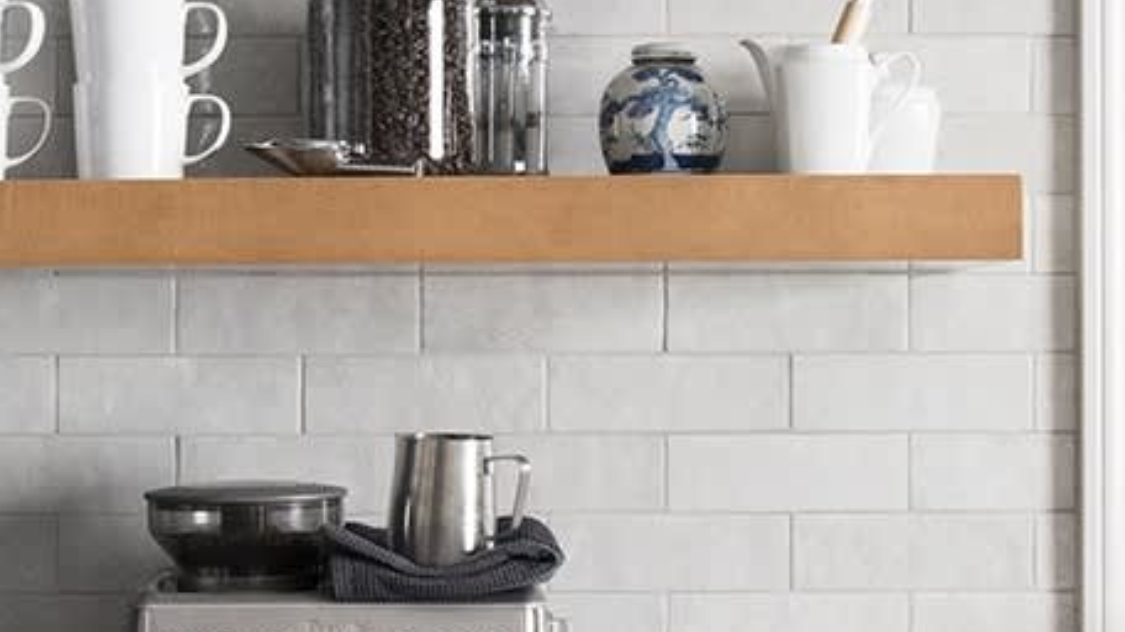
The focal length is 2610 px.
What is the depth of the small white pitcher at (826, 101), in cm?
222.3
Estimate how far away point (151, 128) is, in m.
2.21
